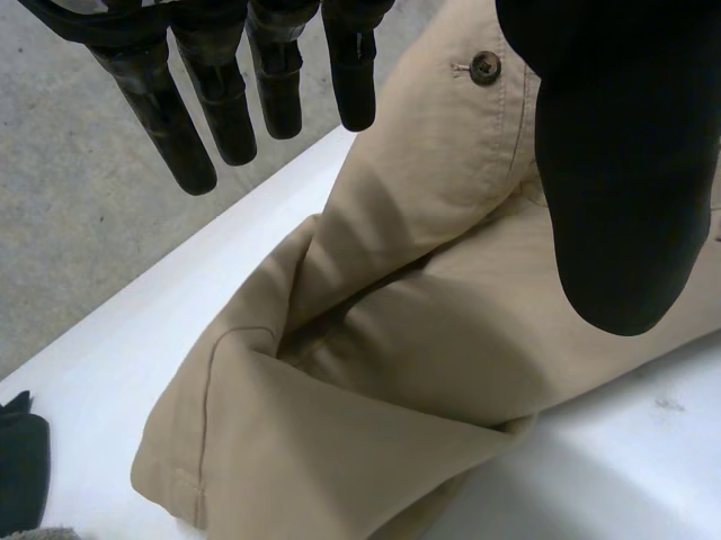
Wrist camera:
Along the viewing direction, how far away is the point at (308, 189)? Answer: 58.7 cm
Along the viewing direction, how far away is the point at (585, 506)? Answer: 17.0 cm
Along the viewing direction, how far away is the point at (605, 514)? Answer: 16.6 cm
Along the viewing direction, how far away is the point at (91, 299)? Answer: 67.1 cm
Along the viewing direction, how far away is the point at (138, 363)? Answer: 43.2 cm
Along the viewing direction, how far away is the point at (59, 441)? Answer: 38.9 cm
